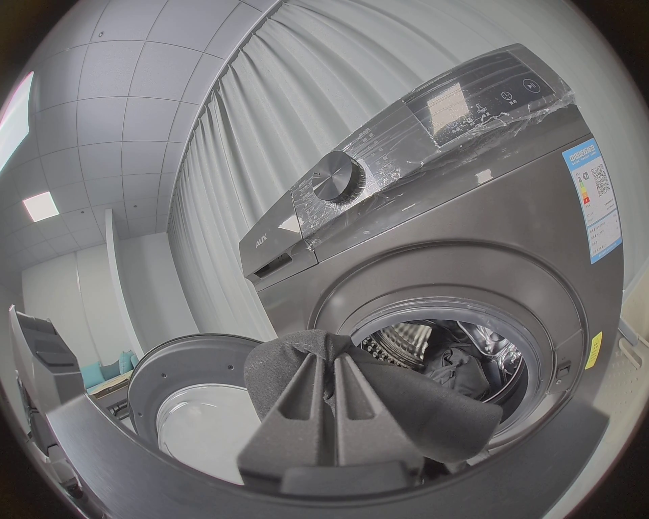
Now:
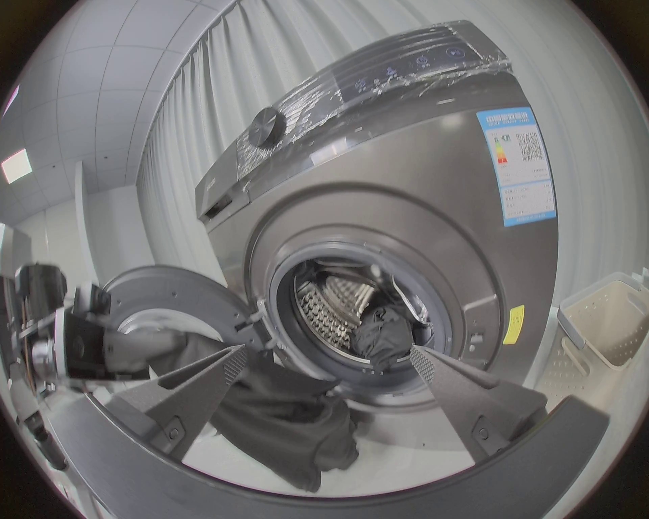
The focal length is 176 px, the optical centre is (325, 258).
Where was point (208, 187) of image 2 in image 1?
[257, 243]
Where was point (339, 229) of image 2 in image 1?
[435, 289]
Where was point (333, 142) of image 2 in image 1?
[428, 192]
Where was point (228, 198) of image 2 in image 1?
[286, 256]
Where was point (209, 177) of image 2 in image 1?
[258, 233]
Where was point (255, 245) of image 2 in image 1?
[322, 307]
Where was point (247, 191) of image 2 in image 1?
[313, 250]
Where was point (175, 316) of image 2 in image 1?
[231, 388]
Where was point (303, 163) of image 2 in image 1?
[391, 217]
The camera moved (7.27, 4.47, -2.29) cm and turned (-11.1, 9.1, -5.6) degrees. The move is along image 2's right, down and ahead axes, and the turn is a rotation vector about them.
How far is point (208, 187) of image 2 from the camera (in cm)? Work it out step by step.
Match in image 1: (257, 243)
Lens distortion: too large to triangulate
Estimated depth ≈ 31.0 cm
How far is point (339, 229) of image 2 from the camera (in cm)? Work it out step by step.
Match in image 1: (435, 289)
Lens distortion: too large to triangulate
Estimated depth ≈ 21.8 cm
